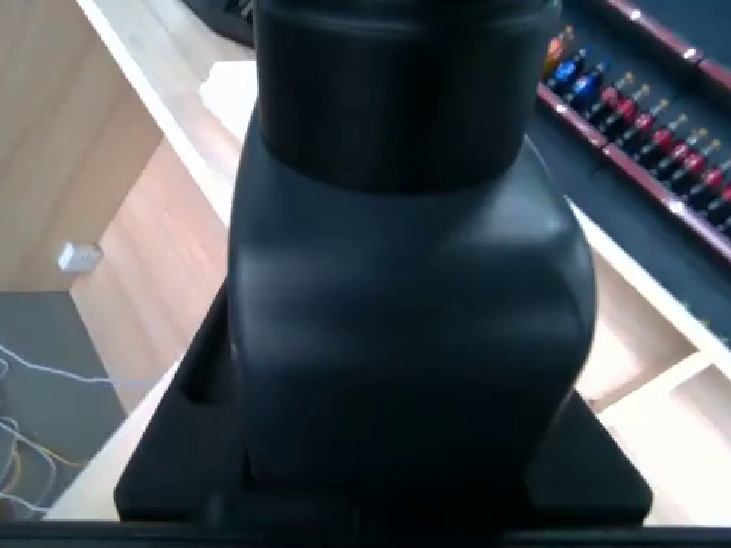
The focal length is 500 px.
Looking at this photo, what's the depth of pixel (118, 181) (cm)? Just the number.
130.0
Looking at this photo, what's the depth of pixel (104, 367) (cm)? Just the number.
141.0
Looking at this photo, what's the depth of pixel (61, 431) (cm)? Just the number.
120.1
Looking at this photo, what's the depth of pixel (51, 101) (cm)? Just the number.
104.4
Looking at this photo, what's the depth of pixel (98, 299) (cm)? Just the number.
154.1
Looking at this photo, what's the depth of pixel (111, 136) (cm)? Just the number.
118.7
